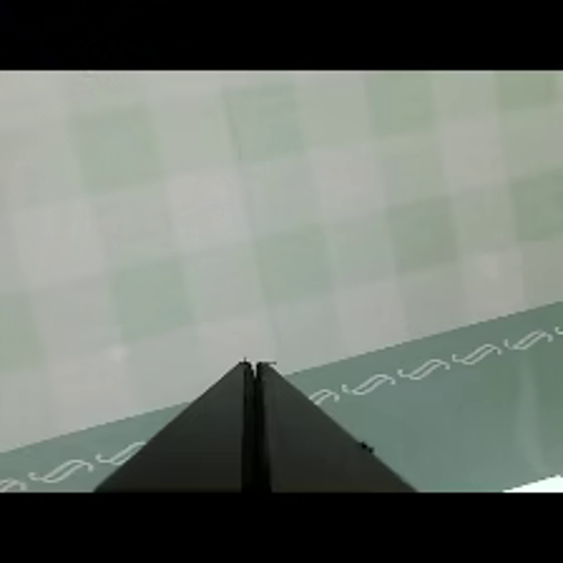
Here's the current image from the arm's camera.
How far into the scene is pixel (86,237), counting from the camera, in meters? Tell me briefly.
=> 0.30m.
Is the gap between the camera and pixel (385,315) smaller than 0.79m? True or false?
=> True.
Which has the larger depth value, pixel (204,307) or pixel (536,413)? Answer in a sentence.
=> My answer is pixel (536,413).
Find the depth of pixel (335,400). Give it in meters. Tell me briefly.
=> 0.34m from the camera.
